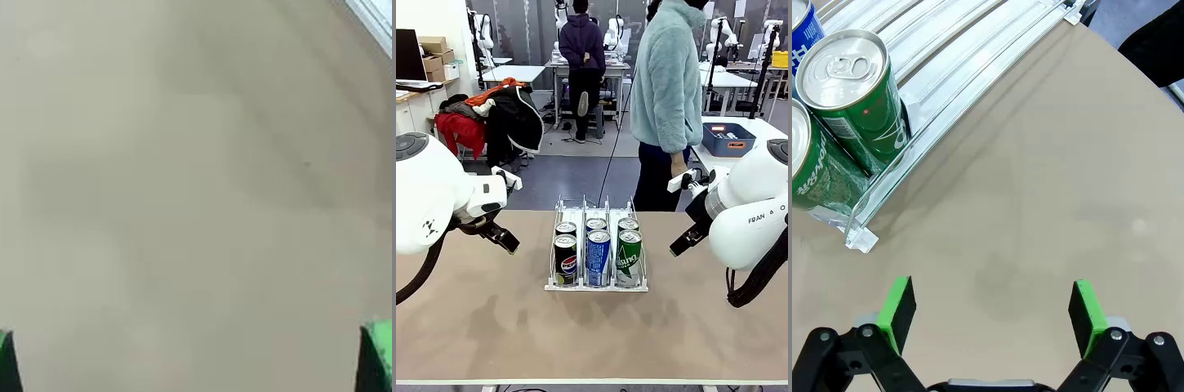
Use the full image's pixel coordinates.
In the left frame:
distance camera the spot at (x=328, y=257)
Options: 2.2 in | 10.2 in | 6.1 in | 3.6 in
10.2 in
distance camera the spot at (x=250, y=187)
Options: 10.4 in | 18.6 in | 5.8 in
10.4 in
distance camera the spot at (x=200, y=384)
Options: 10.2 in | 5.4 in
10.2 in
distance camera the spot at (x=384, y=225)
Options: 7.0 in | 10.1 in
10.1 in
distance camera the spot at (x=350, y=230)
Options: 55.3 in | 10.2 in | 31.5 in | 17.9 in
10.2 in
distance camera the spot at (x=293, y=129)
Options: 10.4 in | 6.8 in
10.4 in
